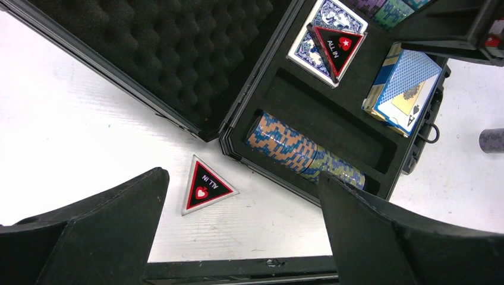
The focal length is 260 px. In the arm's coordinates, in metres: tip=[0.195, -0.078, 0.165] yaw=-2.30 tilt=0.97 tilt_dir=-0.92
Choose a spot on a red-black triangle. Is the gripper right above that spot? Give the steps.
Red-black triangle: pixel (208, 188)
Spot straight below the gripper: (211, 167)
Gap right in the image ≈ -0.002 m
Gap up in the image ≈ -0.023 m
Image right, in the arm's axes = (cos(yaw), sin(yaw)) = (cos(-2.30), sin(-2.30)) = (-0.666, -0.746)
Image up, in the arm's axes = (-sin(yaw), cos(yaw)) = (0.746, -0.666)
Move = gap right · image right + gap up · image up = -0.002 · (-0.666, -0.746) + (-0.023) · (0.746, -0.666) = (-0.016, 0.017) m
Target = tip + move = (0.195, -0.078) + (-0.016, 0.017) = (0.179, -0.061) m
Distance to move = √((-0.016)² + 0.017²) = 0.023 m
Lined up (within 0.02 m)? 0.023 ≥ 0.02, so no
